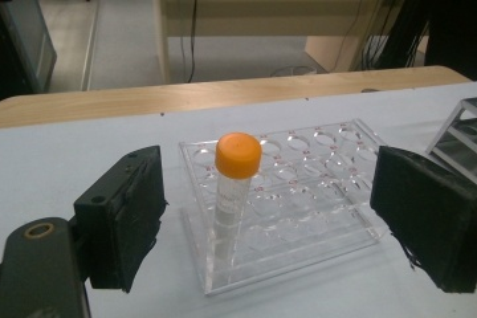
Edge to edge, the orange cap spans 0.019 m.
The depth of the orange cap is 0.127 m.
